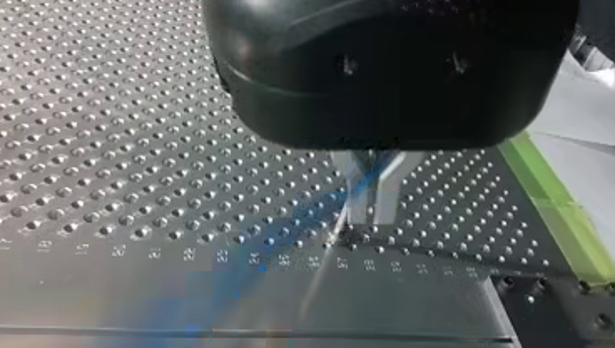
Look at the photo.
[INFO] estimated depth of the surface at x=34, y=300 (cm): 27.0
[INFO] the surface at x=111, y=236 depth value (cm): 31.3
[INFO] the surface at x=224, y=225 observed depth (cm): 34.2
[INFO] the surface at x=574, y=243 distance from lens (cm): 41.8
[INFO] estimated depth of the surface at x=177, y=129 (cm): 40.7
